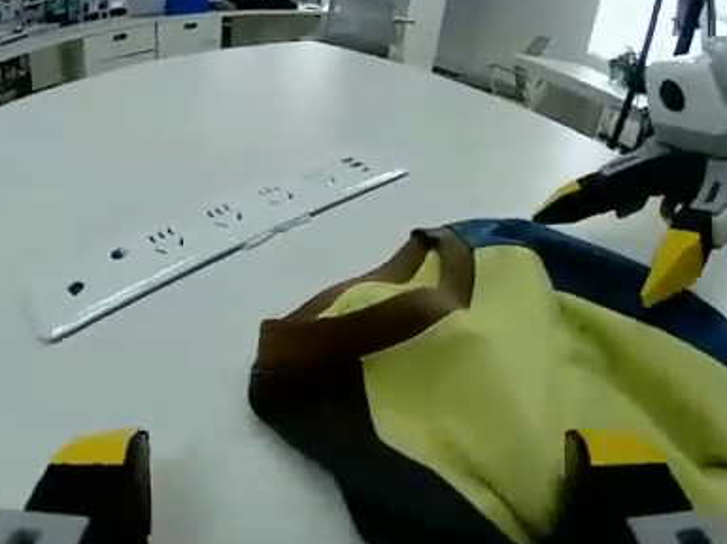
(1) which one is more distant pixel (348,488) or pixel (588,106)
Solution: Pixel (588,106).
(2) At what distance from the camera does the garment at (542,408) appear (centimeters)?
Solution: 14.0 centimetres.
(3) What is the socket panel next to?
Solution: The socket panel is next to the yellow, brown and dark blue cloth.
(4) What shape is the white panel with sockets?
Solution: A long, thin rectangle
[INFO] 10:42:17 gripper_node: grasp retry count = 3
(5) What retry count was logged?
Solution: The logged grasp retry count was 3.
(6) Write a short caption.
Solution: Robot grippers with yellow tips surround a colourful piece of fabric on a white table in an office.
